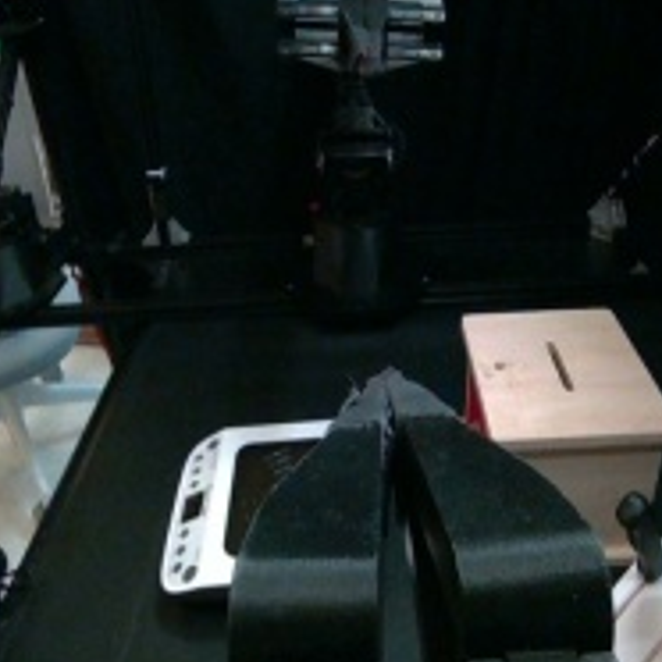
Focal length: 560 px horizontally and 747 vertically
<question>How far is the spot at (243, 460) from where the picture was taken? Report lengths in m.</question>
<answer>0.583</answer>
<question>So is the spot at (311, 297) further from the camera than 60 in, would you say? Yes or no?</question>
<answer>No</answer>
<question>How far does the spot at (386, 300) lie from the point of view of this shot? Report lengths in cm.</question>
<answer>81.4</answer>
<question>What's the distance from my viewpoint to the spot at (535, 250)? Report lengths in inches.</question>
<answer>38.5</answer>
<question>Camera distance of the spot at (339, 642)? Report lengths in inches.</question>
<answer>2.8</answer>
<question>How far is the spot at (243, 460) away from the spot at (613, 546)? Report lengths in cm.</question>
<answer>36.0</answer>
